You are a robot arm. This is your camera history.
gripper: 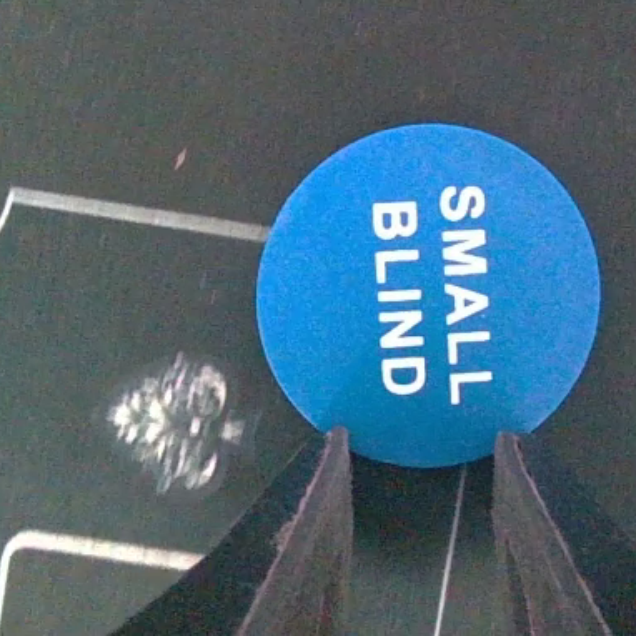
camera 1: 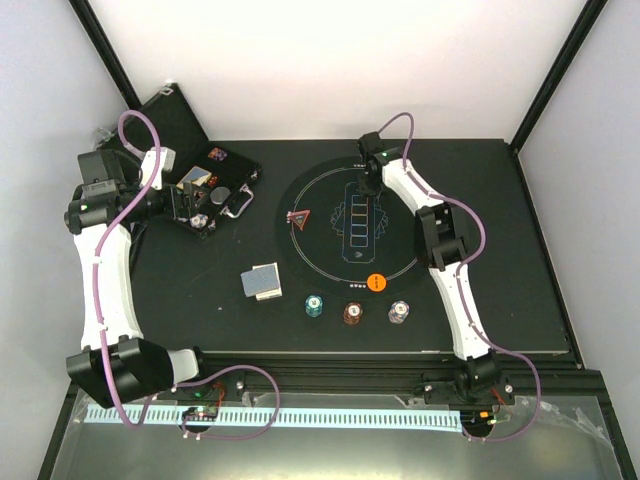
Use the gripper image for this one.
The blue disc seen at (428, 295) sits 9 centimetres from the camera.
